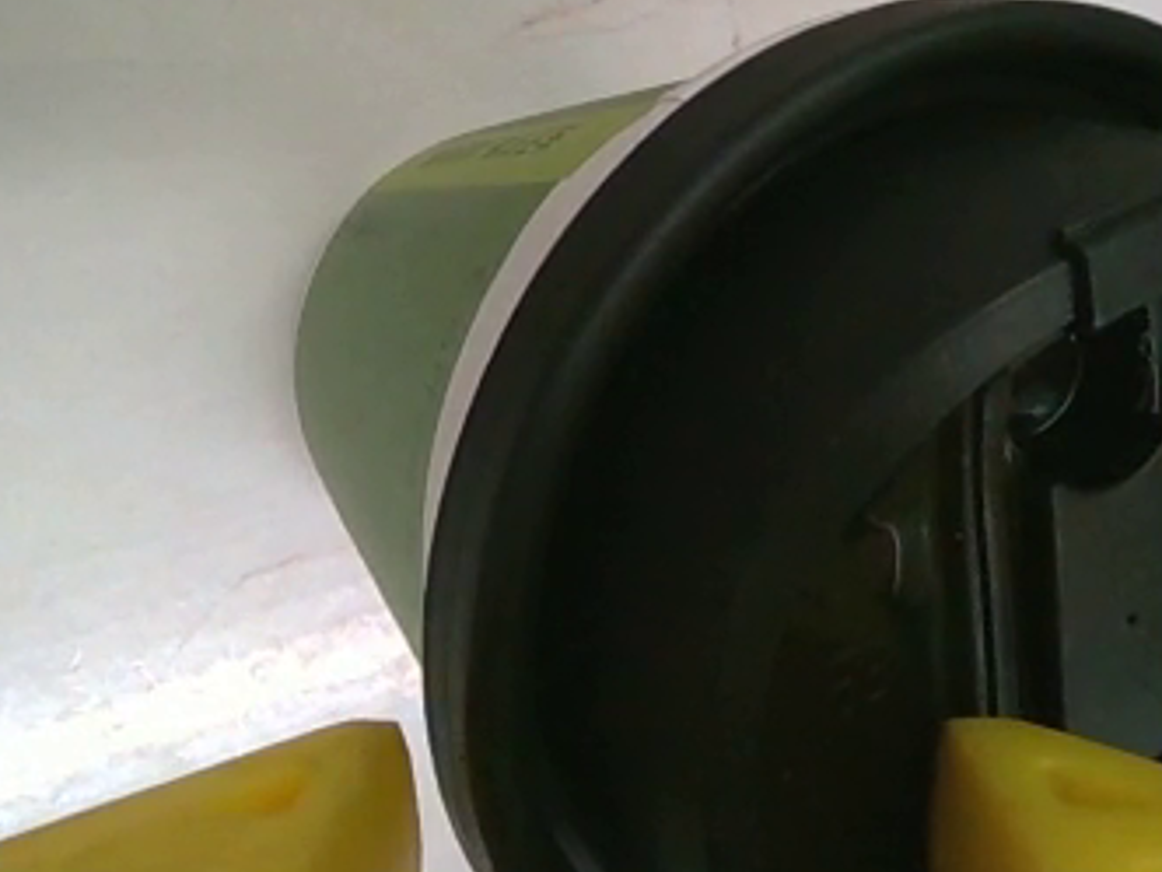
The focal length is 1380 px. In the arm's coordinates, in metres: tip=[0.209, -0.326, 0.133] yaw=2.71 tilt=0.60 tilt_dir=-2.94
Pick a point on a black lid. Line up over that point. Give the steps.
Black lid: pixel (971, 376)
Where the gripper would land: (672, 790)
Error right in the picture: about 0.013 m
Error up in the picture: about 0.029 m
Picture right, in the arm's axes = (cos(yaw), sin(yaw)) = (cos(2.71), sin(2.71)) = (-0.908, 0.418)
Picture up, in the arm's axes = (-sin(yaw), cos(yaw)) = (-0.418, -0.908)
Move = error right * picture right + error up * picture up = 0.013 * (-0.908, 0.418) + 0.029 * (-0.418, -0.908) = (-0.024, -0.021) m
Goal = tip + move = (0.209, -0.326) + (-0.024, -0.021) = (0.185, -0.347) m
Distance to move = sqrt((-0.024)^2 + (-0.021)^2) = 0.032 m
Lined up already (within 0.02 m)? 0.032 >= 0.02, so no
